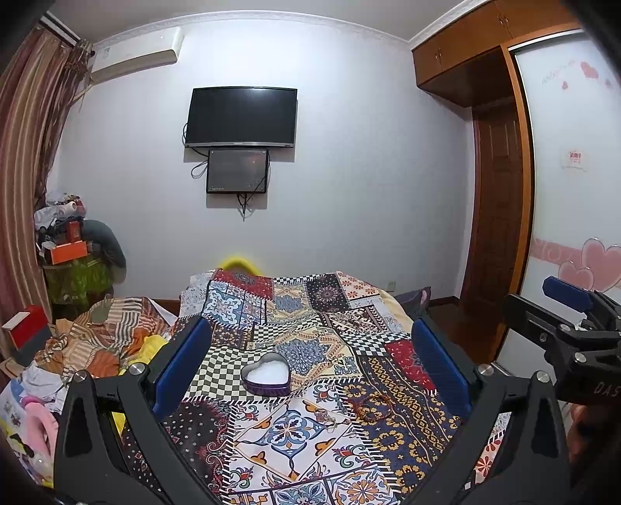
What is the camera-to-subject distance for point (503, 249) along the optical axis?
5.059 feet

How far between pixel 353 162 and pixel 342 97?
1.714 feet

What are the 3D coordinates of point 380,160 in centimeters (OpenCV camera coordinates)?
(53.0, -68.7, 168.0)

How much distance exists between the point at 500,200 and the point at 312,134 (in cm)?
167.1

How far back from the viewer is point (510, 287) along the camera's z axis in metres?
0.95

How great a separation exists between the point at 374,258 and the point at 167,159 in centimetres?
171.4

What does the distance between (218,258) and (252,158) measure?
71.3cm

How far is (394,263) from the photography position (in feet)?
6.25

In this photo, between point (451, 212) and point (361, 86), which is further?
point (451, 212)

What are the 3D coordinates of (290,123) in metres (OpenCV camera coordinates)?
(-0.139, -0.840, 1.421)

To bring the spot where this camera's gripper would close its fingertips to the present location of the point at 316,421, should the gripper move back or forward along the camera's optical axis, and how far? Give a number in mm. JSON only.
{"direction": "forward", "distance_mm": 166}

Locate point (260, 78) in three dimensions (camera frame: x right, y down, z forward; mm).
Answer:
(-363, -1227, 1355)

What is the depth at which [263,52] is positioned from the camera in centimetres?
130.2

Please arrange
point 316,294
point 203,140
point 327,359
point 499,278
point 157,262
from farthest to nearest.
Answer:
point 499,278 → point 157,262 → point 203,140 → point 316,294 → point 327,359

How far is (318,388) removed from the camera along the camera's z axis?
1.220 ft

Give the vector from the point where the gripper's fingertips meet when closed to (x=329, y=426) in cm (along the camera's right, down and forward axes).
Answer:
(2.8, 22.5, 15.2)

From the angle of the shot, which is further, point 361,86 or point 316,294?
point 361,86

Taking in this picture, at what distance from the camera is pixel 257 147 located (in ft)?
4.68

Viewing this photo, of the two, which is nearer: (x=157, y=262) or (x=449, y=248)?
(x=157, y=262)

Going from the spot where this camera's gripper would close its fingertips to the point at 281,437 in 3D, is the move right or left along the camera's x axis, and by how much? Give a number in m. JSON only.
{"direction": "left", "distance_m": 0.042}

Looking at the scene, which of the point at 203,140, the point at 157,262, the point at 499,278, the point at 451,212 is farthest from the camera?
the point at 451,212

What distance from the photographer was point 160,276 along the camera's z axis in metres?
1.49

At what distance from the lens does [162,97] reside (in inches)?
47.79

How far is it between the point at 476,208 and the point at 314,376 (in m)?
2.22

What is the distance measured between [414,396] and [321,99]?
69.95 inches

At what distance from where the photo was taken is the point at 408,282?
1.99m

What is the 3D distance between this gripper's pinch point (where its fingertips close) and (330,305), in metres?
0.79
